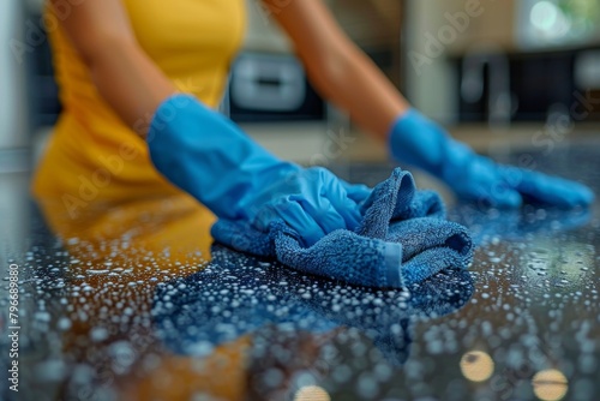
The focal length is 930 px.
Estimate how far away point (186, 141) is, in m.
0.992
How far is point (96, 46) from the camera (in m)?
1.043
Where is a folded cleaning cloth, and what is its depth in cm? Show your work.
Pixel: (375, 245)
Opposite edges: (216, 240), (468, 235)
Size in the image = sqrt((468 - 216)**2 + (240 - 235)**2) = 252 px
Real size ~ 22.4 cm
Depth = focal length * real size / size in the image = 930 * 22.4 / 252 = 82.7 cm
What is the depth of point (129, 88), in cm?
102.3
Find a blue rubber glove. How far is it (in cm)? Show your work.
Pixel: (244, 174)
Opposite edges: (150, 126), (354, 227)
Size in the image = sqrt((354 - 150)**2 + (227 - 126)**2) = 228 px
Real size ~ 24.3 cm
Depth = focal length * real size / size in the image = 930 * 24.3 / 228 = 99.1 cm
